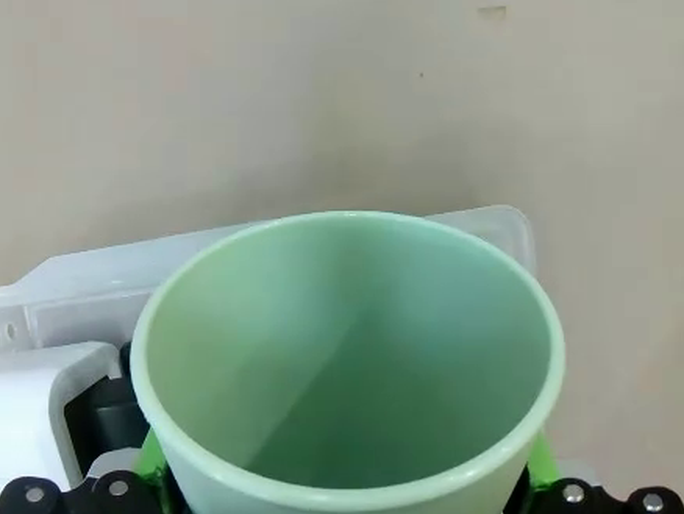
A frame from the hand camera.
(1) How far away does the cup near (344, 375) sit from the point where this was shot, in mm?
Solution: 132 mm
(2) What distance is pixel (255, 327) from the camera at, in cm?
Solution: 12.0 cm
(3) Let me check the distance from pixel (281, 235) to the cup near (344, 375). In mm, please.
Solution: 38 mm
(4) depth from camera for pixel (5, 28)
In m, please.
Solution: 0.235 m
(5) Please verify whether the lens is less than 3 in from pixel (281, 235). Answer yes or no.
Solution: no
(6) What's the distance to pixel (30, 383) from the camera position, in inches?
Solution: 6.2 in
